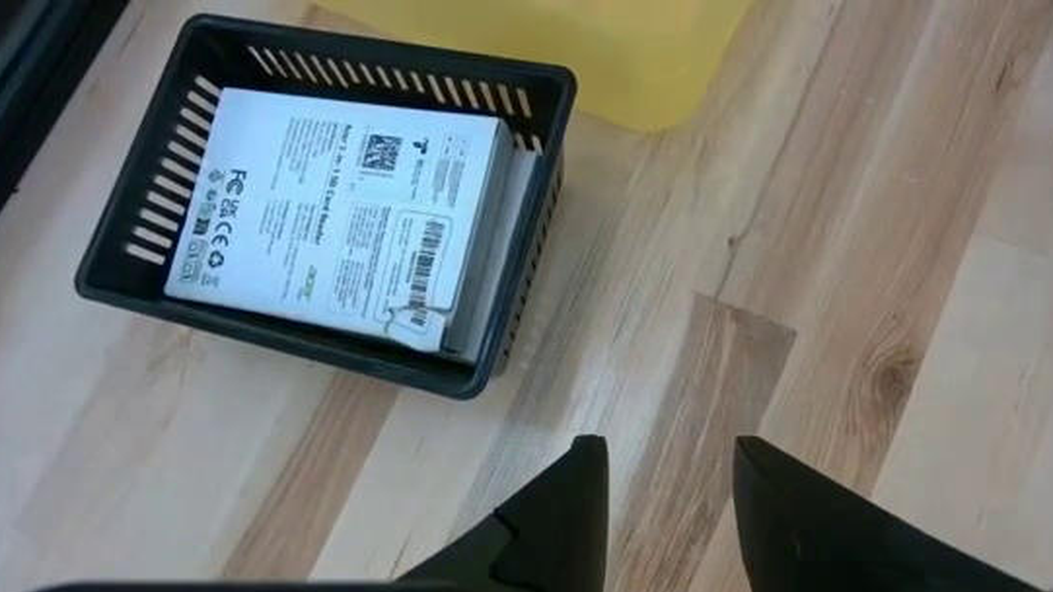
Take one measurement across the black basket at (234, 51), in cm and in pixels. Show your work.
Actual size: about 11.4 cm
Edges: (285, 350), (371, 39)
Size in pixels = sqrt((371 - 285)^2 + (350 - 39)^2) = 323 px
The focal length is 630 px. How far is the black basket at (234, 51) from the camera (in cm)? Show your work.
Distance = focal length * actual size / size in pixels = 630 * 11.4 / 323 = 22.2 cm
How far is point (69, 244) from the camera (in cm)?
28.4
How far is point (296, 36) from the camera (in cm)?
22.5
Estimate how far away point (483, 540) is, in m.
0.07
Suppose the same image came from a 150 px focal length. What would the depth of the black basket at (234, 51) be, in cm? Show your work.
Distance = focal length * actual size / size in pixels = 150 * 11.4 / 323 = 5.3 cm
